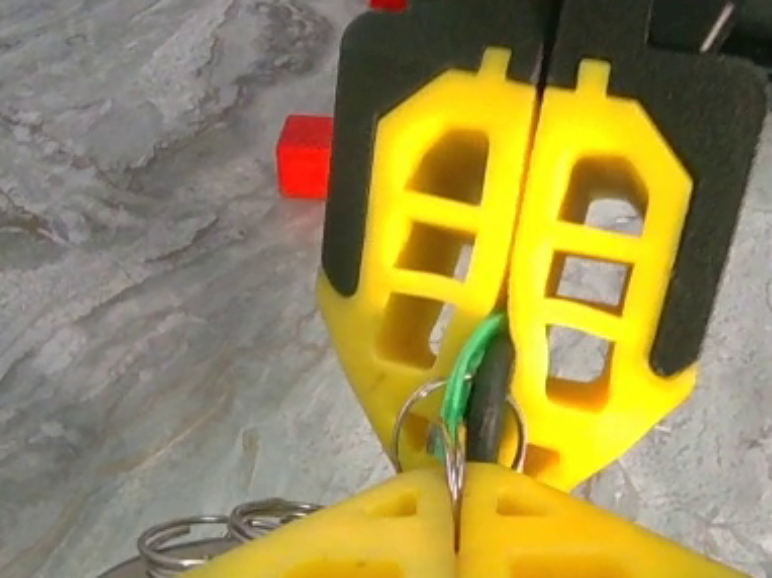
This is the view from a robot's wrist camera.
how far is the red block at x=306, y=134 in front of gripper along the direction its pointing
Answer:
284 millimetres
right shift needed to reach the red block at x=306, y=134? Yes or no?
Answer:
No
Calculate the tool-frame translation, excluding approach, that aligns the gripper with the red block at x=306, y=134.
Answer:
Left: 68 millimetres, down: 55 millimetres
